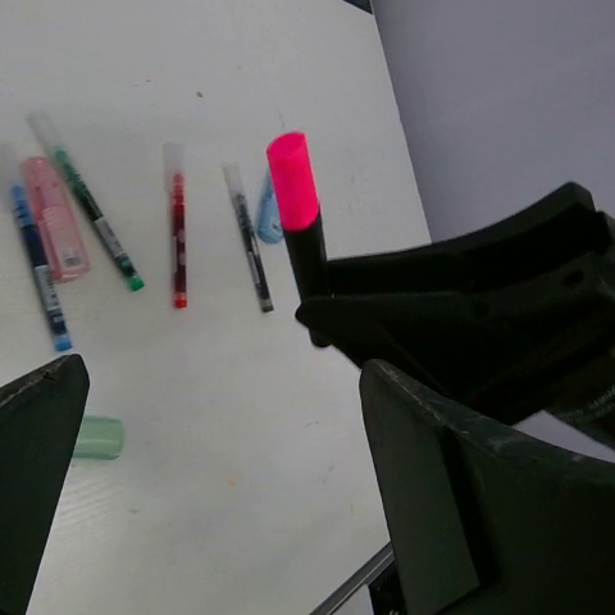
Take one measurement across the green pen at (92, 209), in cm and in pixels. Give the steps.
Real size ≈ 14.3 cm
Edge pixels: (34, 113), (140, 287)
Apparent size = √((140 − 34)² + (287 − 113)²) = 204 px
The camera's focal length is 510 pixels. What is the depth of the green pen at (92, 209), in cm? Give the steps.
Depth = focal length × real size ÷ apparent size = 510 × 14.3 ÷ 204 = 35.8 cm
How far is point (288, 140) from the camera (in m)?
0.20
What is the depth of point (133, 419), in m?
0.36
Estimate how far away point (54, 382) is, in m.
0.13
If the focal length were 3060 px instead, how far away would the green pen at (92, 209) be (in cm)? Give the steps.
Depth = focal length × real size ÷ apparent size = 3060 × 14.3 ÷ 204 = 214.5 cm
